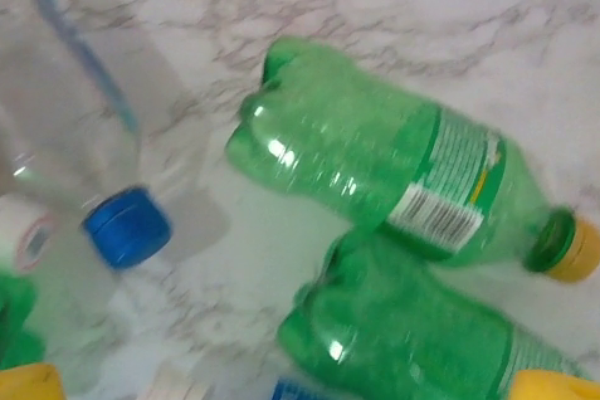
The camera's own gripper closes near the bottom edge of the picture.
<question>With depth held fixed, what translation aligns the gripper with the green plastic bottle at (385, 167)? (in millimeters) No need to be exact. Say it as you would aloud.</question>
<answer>Right by thirty-six millimetres, up by eight millimetres</answer>
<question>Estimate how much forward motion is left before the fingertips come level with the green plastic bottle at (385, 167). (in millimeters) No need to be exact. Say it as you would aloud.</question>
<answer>One hundred one millimetres</answer>
